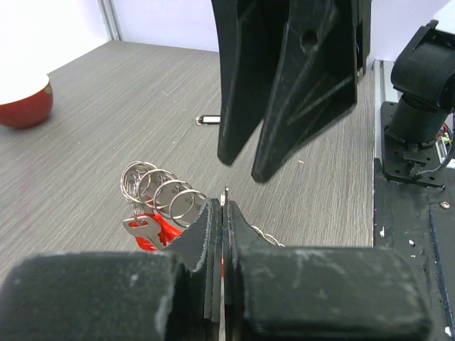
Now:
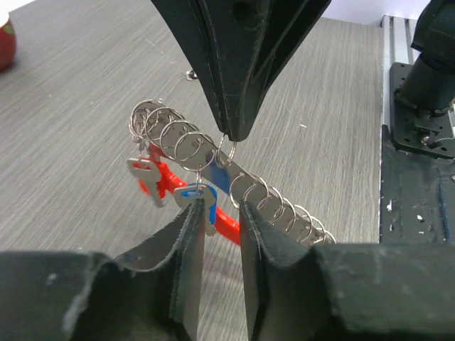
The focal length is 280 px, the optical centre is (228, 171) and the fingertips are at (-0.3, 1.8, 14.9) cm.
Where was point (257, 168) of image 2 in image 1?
[259, 201]
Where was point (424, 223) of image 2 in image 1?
[416, 247]
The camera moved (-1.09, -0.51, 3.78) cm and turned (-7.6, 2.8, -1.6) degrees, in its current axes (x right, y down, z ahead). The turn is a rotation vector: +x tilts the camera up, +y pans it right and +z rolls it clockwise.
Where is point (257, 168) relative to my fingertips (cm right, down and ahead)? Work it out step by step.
Match in image 1: (259, 201)
Lens distortion: small
Corrected for the turn = (259, 201) rotated by (7.6, -2.8, 1.6) degrees = (245, 164)
Disparity in x = 245 − 257 = -12 px
Pixels from centre = 245 − 228 = 17 px
Depth = (focal length × move right − pixels from centre × move ahead) ÷ disparity = (280 × (-1.09) − 17 × 3.78) ÷ (-12) = (-305.2 − 64.26) ÷ (-12) = -369.46 ÷ (-12) = 30.8 cm
Right of the camera = (x − centre x) × depth ÷ focal length = (257 − 228) × 30.8 ÷ 280 = 3.2 cm
Down from the camera = (y − centre y) × depth ÷ focal length = (168 − 171) × 30.8 ÷ 280 = -0.3 cm
Offset = (right, down, depth) − fingertips = (3.2, -0.3, 30.8) − (-0.3, 1.8, 14.9) = (3.5, -2.1, 15.9) cm
Would the fingertips close on that exact spot? no
